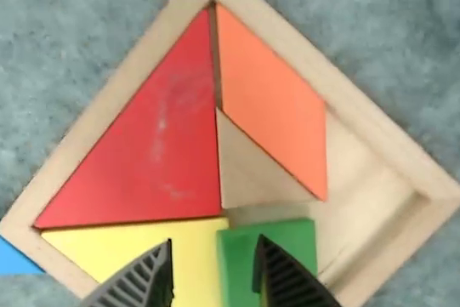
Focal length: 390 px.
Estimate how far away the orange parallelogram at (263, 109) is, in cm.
11.8
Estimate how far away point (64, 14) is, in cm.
13.4
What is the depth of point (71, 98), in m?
0.140
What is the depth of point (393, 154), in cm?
12.5
